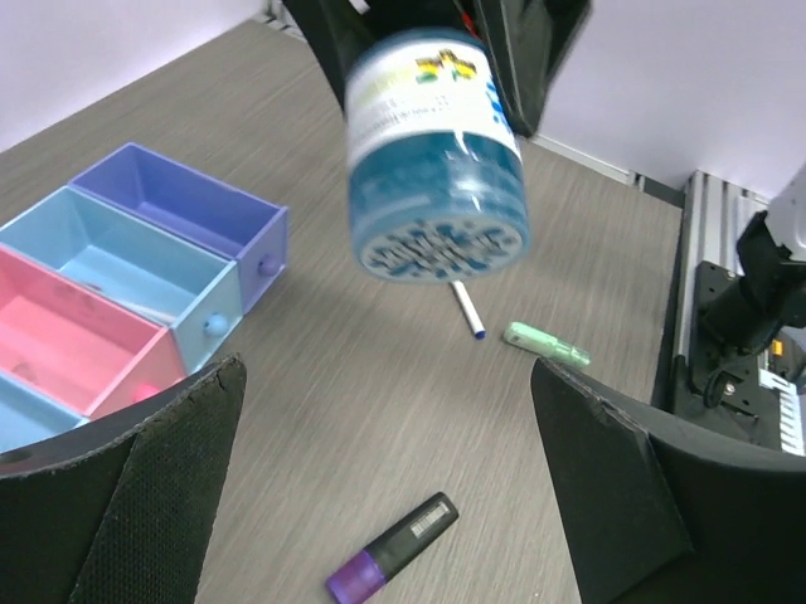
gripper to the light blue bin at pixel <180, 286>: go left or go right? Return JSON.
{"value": "left"}
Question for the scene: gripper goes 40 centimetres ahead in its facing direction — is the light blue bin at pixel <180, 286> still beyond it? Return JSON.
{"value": false}
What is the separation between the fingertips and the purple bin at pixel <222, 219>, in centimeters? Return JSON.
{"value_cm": 38.0}
